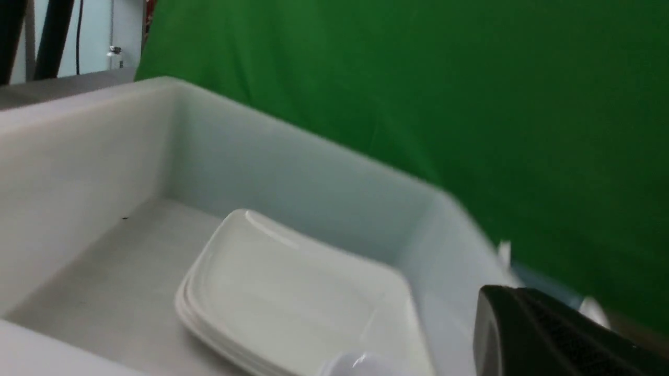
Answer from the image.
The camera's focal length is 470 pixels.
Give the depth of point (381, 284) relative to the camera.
Looks like 0.544 m.
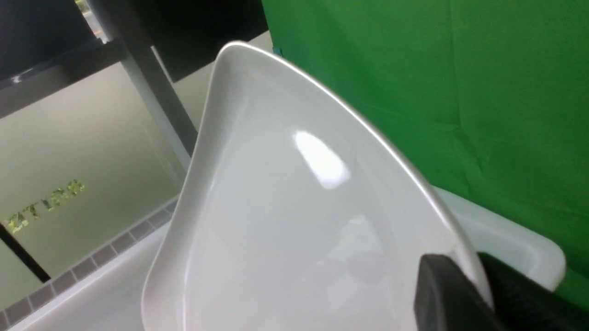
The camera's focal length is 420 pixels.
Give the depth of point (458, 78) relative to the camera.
Looks like 0.410 m.
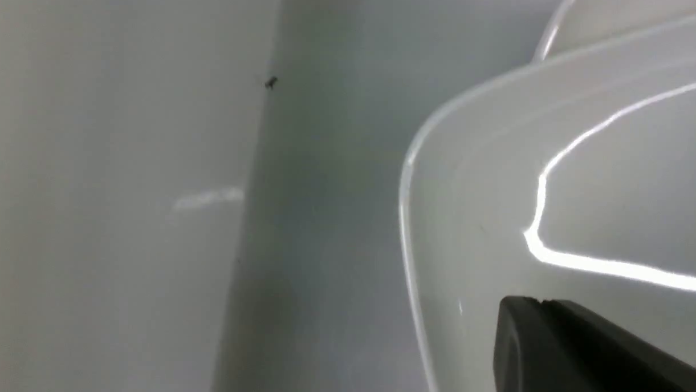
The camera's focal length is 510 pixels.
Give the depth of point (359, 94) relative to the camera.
Looks like 0.214 m.
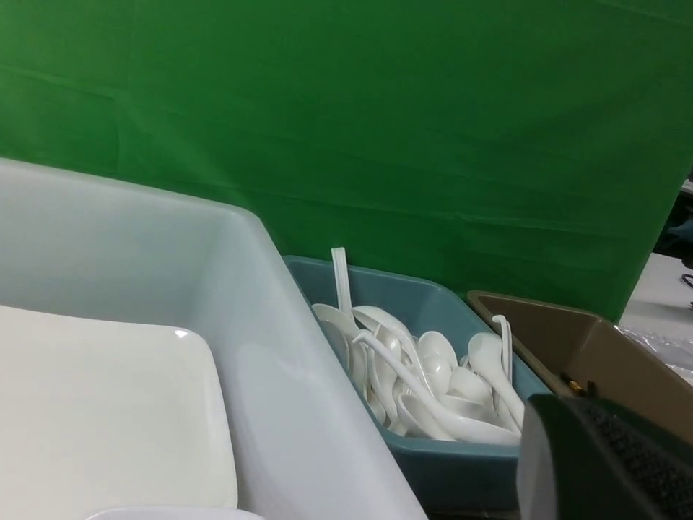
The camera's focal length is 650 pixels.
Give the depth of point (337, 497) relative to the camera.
Looks like 0.342 m.
